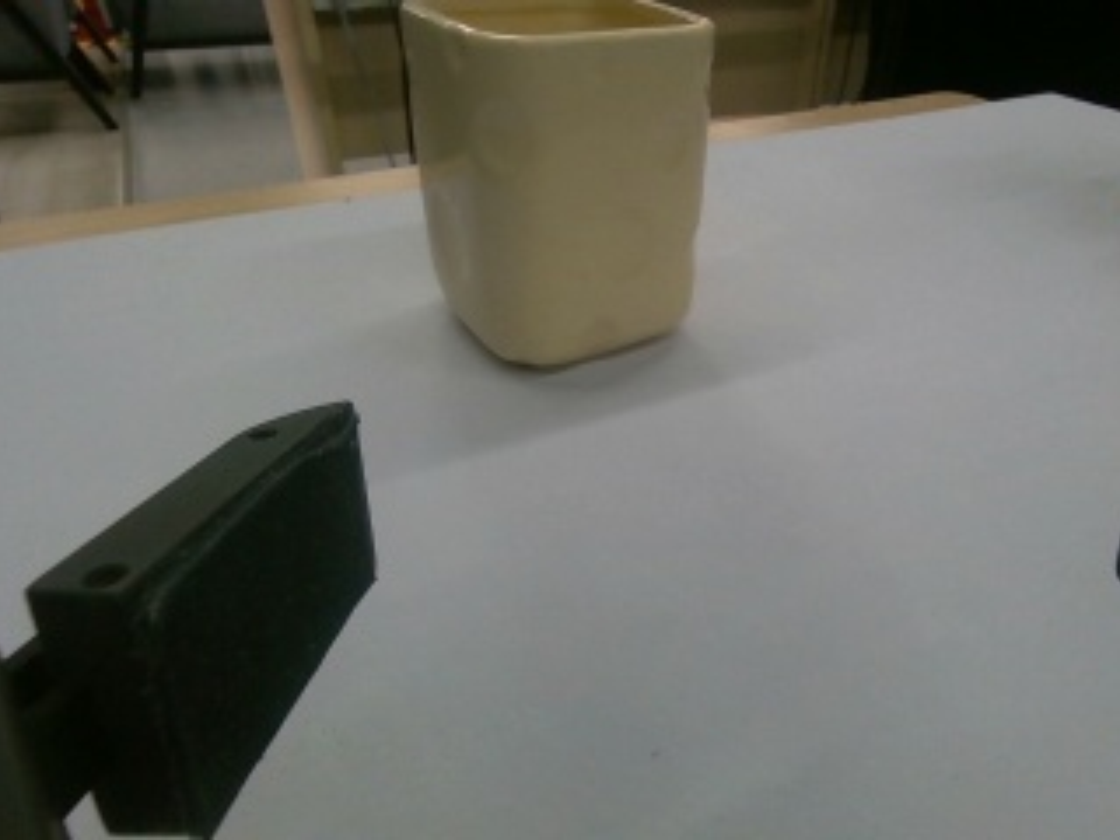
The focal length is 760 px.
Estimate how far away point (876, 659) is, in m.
0.183
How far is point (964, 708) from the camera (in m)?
0.173
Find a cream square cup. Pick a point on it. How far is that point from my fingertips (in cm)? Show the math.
Where the fingertips would meet: pixel (732, 433), depth ≈ 11.2 cm
Cream square cup: pixel (554, 82), depth ≈ 21.3 cm
Ahead = object depth − fingertip depth = 21.3 − 11.2 = 10.1 cm
Right of the fingertips ≈ -4.1 cm
Down from the fingertips ≈ -9.7 cm
Straight-line distance = √(ahead² + right² + down²) = √(10.1² + (-4.1)² + (-9.7)²) = 14.6 cm
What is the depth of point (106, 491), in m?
0.217
